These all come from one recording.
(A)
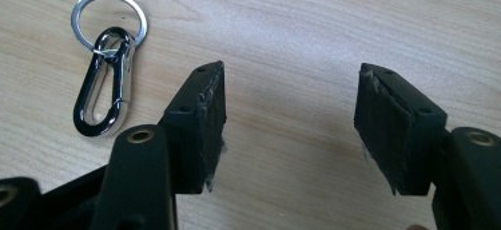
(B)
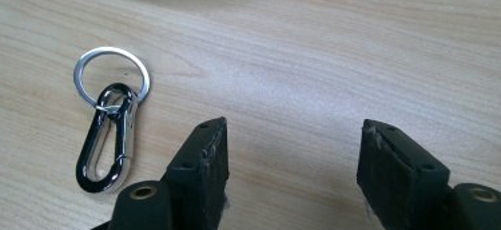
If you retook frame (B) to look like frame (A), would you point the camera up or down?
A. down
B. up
A
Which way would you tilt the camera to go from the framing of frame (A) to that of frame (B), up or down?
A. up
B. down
A
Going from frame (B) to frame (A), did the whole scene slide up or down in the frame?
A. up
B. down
A
